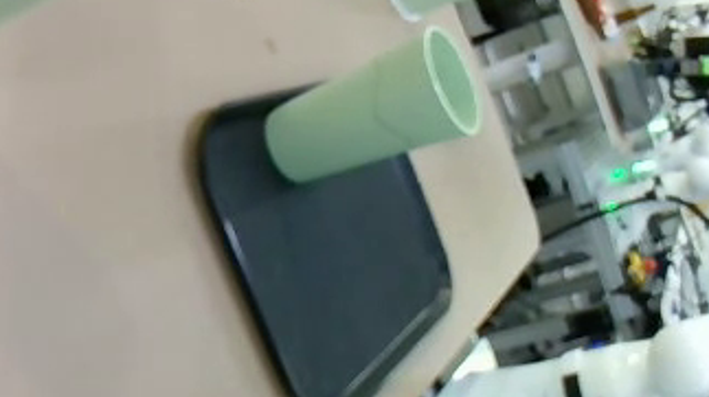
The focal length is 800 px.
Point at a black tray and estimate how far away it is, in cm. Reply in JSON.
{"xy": [336, 257], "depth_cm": 69.3}
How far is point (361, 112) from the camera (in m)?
0.586
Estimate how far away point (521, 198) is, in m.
1.203
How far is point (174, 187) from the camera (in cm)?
53.8
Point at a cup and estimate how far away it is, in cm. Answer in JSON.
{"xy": [411, 99], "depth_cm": 56.4}
